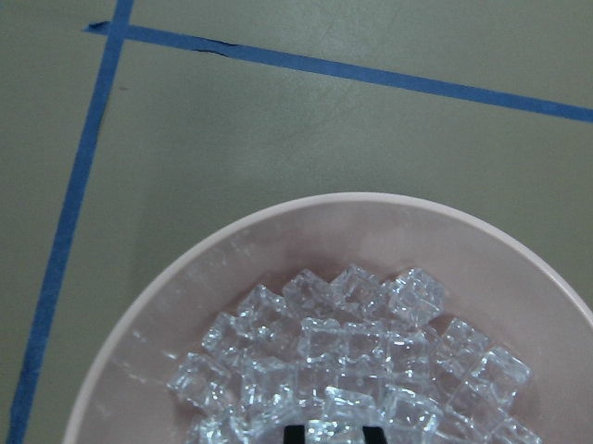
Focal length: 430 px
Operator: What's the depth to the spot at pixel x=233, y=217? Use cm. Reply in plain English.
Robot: The spot at pixel x=233, y=217 sits 24.9cm from the camera.
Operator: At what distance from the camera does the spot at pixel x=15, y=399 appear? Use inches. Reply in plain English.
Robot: In camera coordinates, the spot at pixel x=15, y=399 has a depth of 8.6in.
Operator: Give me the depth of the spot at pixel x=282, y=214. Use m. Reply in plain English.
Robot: In camera coordinates, the spot at pixel x=282, y=214 has a depth of 0.159m.
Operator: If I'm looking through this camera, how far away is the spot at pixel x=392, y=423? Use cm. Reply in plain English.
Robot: From the lens, the spot at pixel x=392, y=423 is about 19.1cm away.
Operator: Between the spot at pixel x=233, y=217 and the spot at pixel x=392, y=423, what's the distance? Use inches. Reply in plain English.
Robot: The direct distance between the spot at pixel x=233, y=217 and the spot at pixel x=392, y=423 works out to 5.3in.
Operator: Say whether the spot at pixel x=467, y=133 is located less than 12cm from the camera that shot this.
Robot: No.
